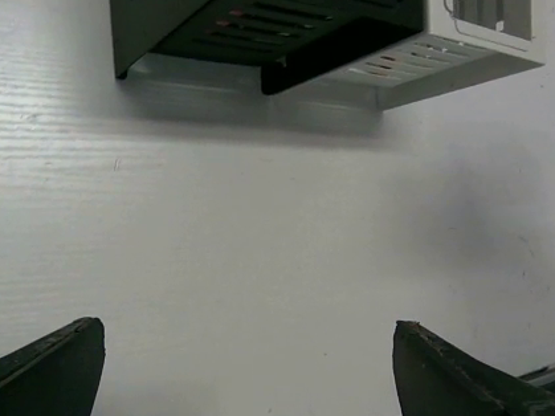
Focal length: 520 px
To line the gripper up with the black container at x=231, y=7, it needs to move 1 cm left.
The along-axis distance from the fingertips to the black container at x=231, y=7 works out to 14 cm.
